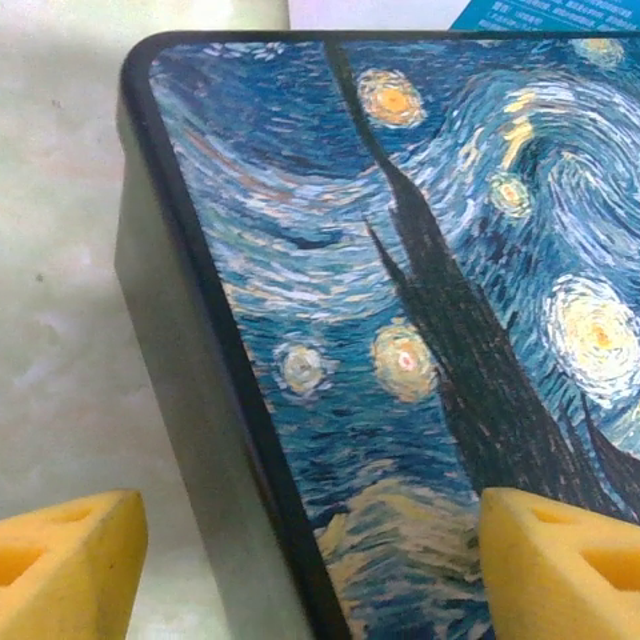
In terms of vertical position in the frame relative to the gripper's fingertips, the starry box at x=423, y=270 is further up.
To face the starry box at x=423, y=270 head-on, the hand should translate 2.3 cm to the right and 3.0 cm up.
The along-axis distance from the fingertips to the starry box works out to 2.9 cm.
